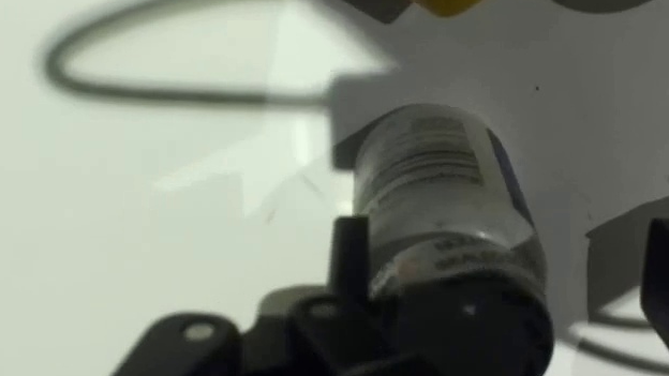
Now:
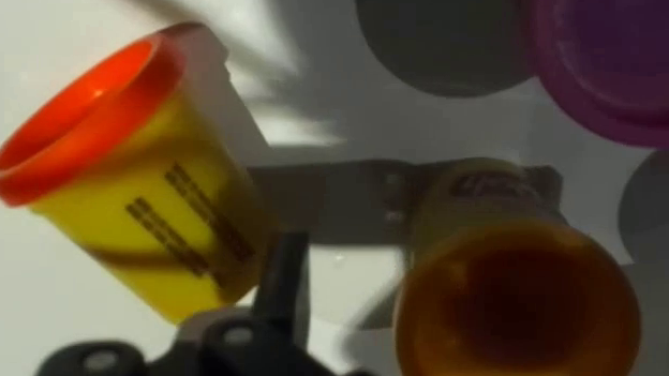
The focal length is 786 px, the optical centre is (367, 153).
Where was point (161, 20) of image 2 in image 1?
out of view
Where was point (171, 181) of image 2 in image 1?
out of view
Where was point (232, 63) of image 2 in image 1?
out of view
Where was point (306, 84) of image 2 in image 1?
out of view
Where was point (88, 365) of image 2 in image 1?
on the gripper
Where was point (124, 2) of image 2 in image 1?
out of view
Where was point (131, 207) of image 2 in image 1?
out of view
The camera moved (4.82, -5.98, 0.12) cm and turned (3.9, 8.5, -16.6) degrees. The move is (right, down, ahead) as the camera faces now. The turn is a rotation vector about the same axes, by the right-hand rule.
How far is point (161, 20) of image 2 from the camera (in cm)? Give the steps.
In image 1: out of view, so can't triangulate
Depth ≈ 19.5 cm
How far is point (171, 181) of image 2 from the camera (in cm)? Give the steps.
In image 1: out of view, so can't triangulate
Depth ≈ 17.1 cm
